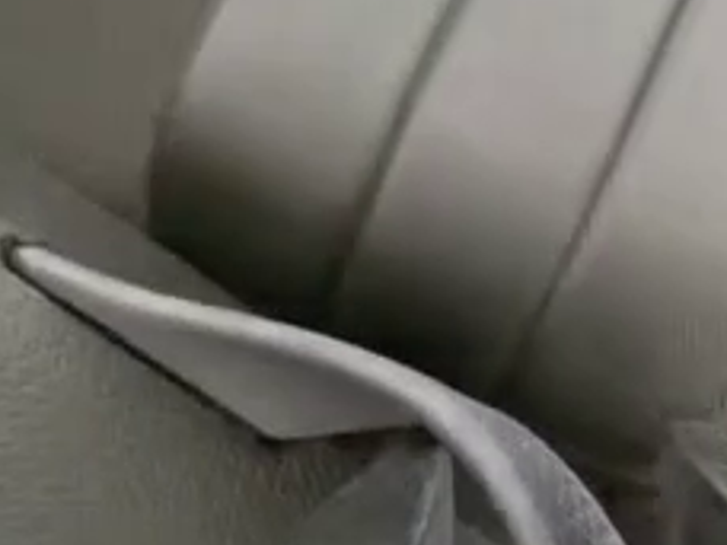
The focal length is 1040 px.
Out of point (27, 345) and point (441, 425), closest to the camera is point (441, 425).
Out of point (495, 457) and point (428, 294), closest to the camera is point (495, 457).
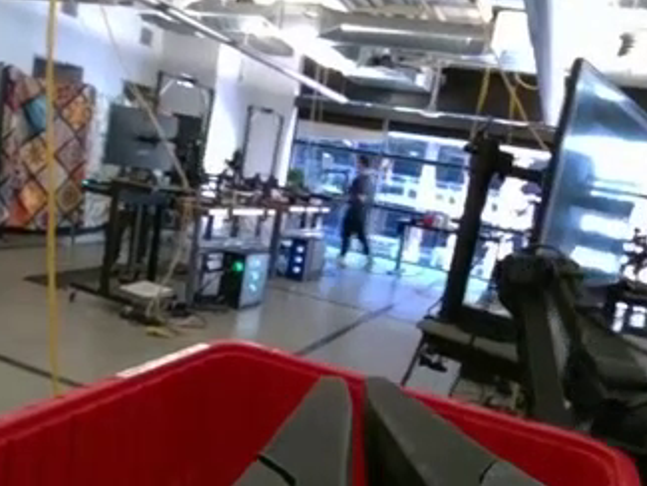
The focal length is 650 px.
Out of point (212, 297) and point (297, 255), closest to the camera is point (212, 297).
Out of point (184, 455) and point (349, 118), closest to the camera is point (184, 455).
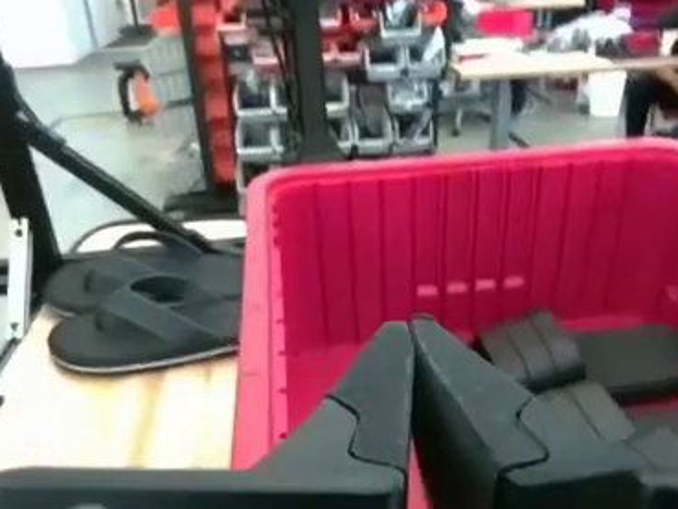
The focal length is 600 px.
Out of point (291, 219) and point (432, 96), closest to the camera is point (291, 219).
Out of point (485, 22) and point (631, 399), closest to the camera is point (631, 399).
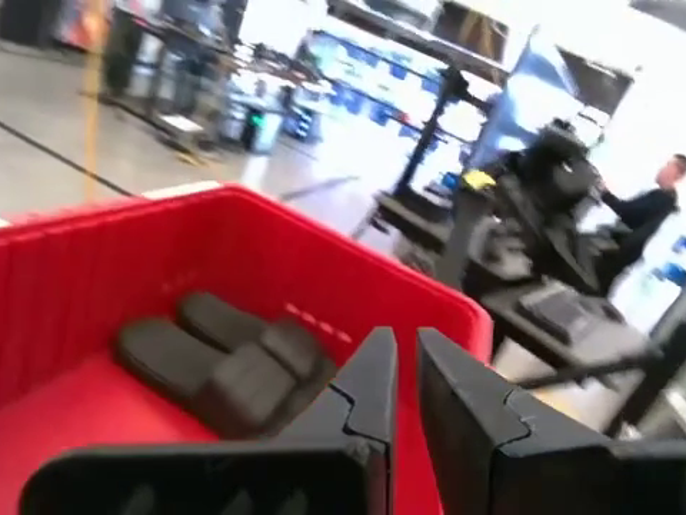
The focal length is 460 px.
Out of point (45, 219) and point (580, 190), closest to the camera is point (45, 219).
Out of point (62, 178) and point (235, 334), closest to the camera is point (235, 334).
